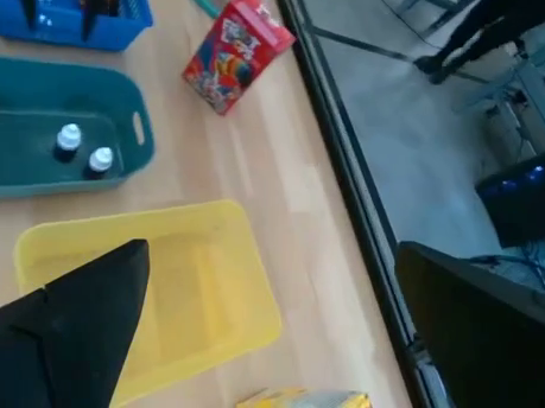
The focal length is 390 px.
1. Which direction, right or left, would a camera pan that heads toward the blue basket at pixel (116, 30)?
Left.
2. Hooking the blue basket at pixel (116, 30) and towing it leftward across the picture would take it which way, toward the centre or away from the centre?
Away from the centre.
